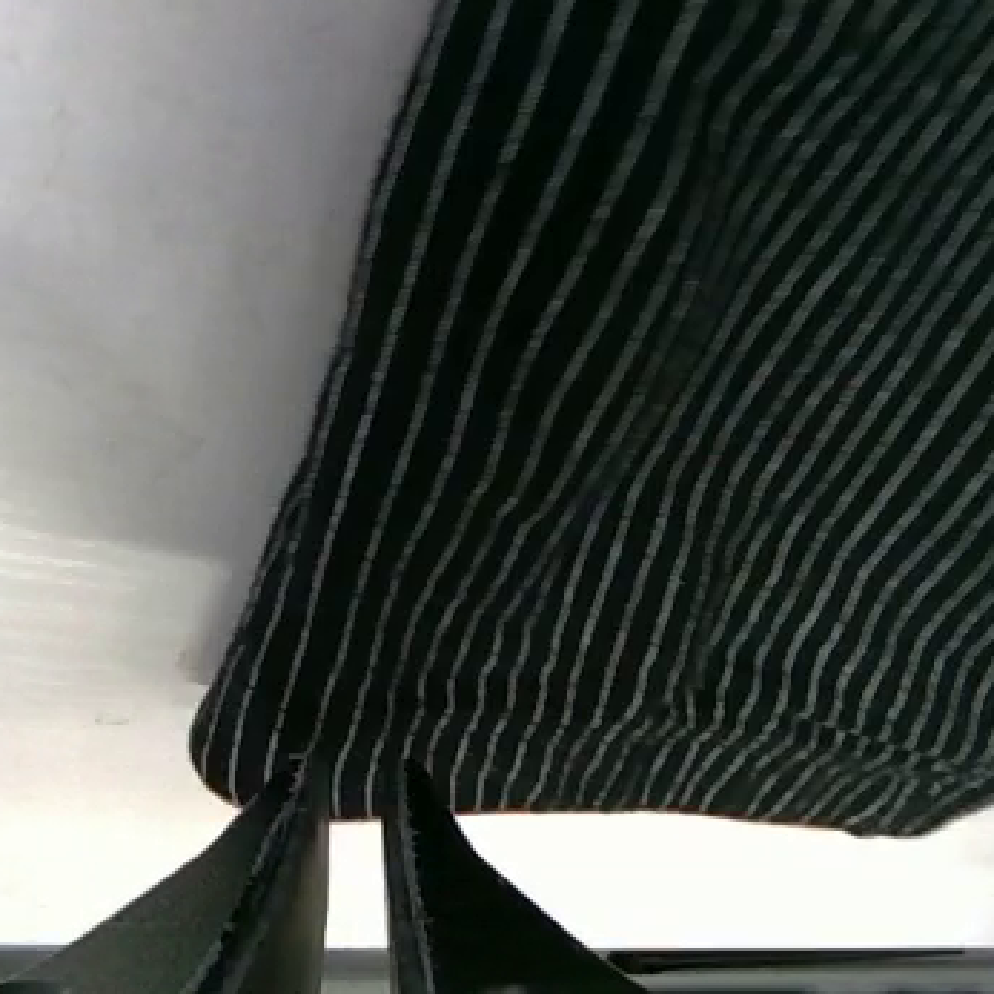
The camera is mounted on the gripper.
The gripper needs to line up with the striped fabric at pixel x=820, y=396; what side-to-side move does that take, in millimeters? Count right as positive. +61
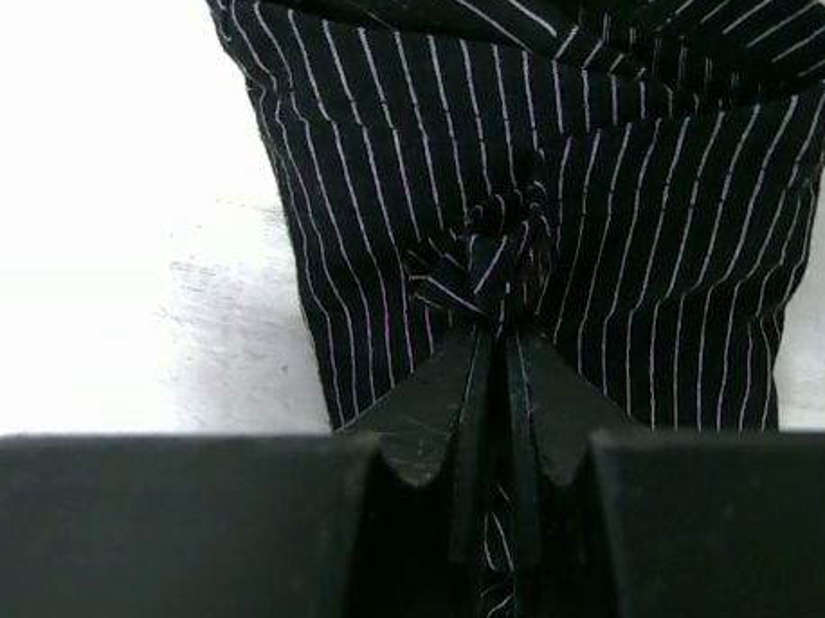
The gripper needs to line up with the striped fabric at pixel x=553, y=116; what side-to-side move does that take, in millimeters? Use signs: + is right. +13
